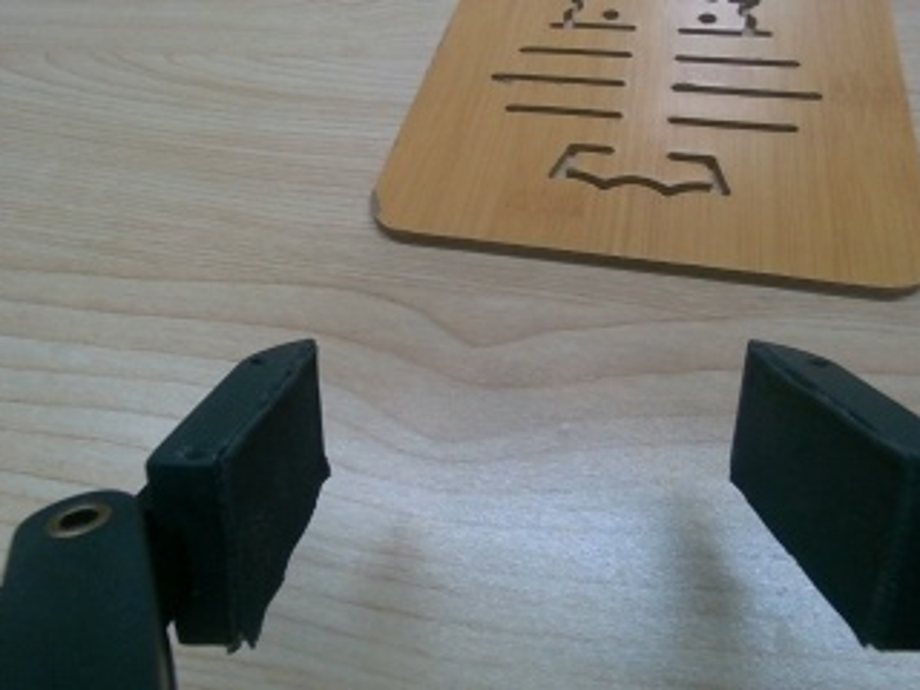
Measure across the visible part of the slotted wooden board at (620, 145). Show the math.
Physical span ≈ 14.2 cm
Edge pixels: (395, 145), (915, 145)
Span in the image = 915 - 395 = 520 px
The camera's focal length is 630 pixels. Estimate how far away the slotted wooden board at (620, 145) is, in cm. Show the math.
Depth = focal length × physical span / span in the image = 630 × 14.2 / 520 = 17.2 cm
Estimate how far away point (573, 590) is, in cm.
11.5
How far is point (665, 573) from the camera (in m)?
0.116
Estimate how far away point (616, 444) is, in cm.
13.0
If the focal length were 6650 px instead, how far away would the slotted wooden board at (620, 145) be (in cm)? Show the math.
Depth = focal length × physical span / span in the image = 6650 × 14.2 / 520 = 181.6 cm
